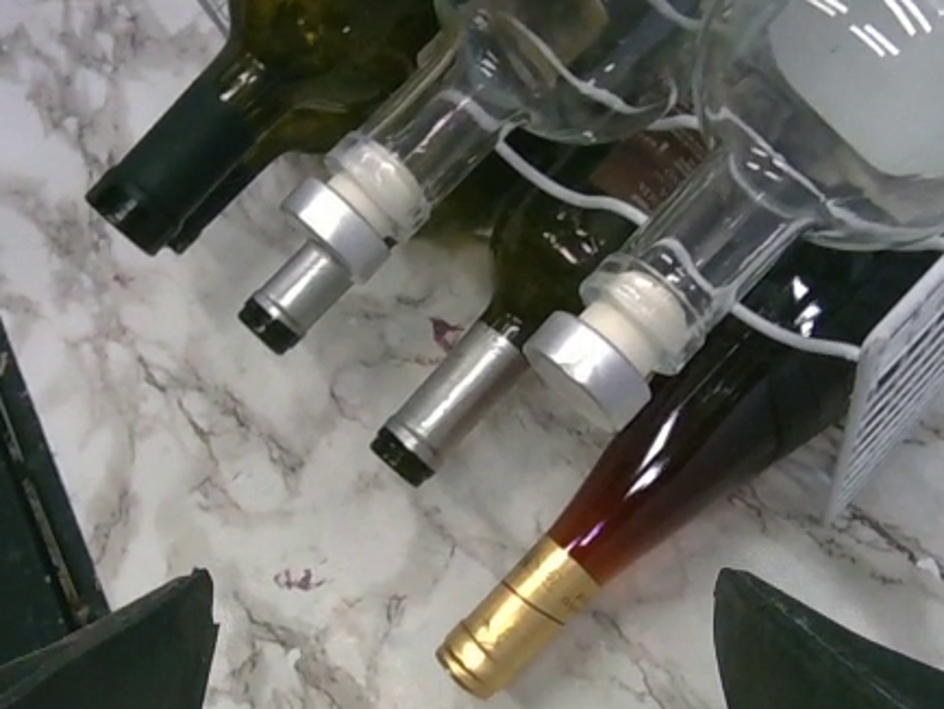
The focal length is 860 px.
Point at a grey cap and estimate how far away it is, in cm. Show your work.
Pixel: (581, 366)
Edge pixels: (542, 328), (631, 417)
Size in pixels = sqrt((631 - 542)**2 + (417 - 328)**2) = 126 px
Actual size ~ 3.1 cm
Depth = focal length * actual size / size in pixels = 860 * 3.1 / 126 = 21.2 cm
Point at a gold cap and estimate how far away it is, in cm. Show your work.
Pixel: (547, 586)
Edge pixels: (456, 682), (573, 562)
Size in pixels = sqrt((573 - 456)**2 + (682 - 562)**2) = 168 px
Actual size ~ 6.1 cm
Depth = focal length * actual size / size in pixels = 860 * 6.1 / 168 = 31.2 cm
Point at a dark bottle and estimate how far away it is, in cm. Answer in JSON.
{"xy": [329, 29], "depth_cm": 28.0}
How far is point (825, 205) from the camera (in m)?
0.214
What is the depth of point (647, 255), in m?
0.213
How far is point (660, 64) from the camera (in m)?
0.246
